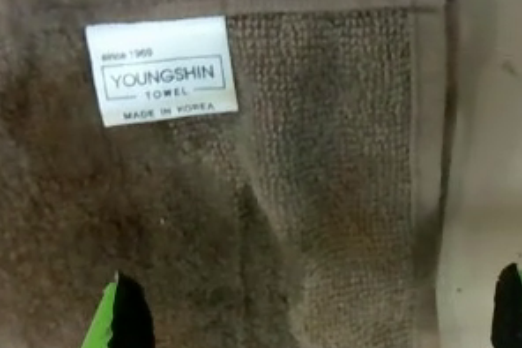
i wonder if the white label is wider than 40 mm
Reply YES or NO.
NO
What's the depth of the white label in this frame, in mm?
138
